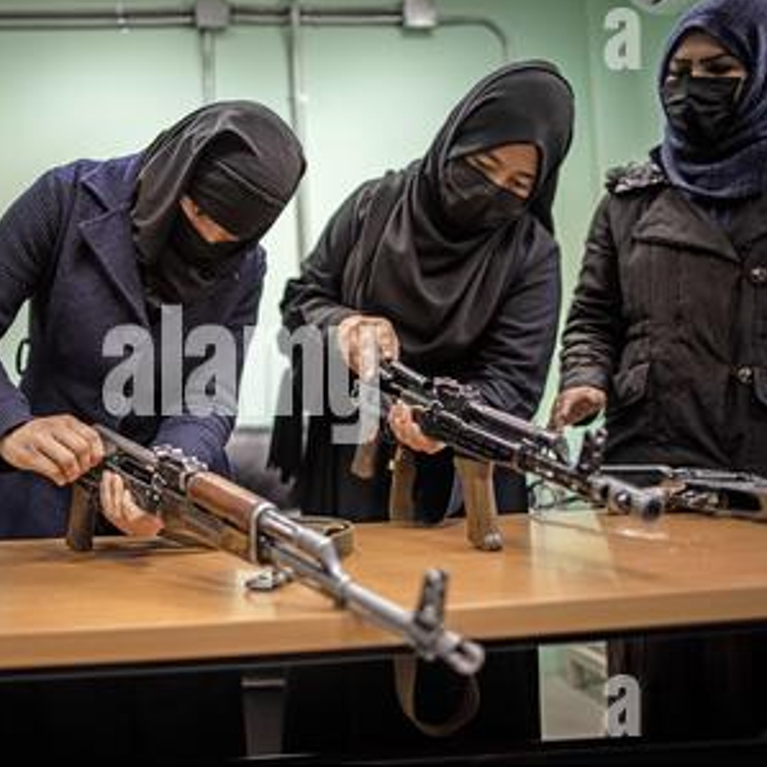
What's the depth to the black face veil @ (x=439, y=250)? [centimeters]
Depth: 164.5 centimeters.
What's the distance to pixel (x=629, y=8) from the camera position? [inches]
The camera is 82.7 inches from pixel (x=629, y=8).
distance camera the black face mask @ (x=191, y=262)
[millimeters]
Looks like 1570 millimeters.
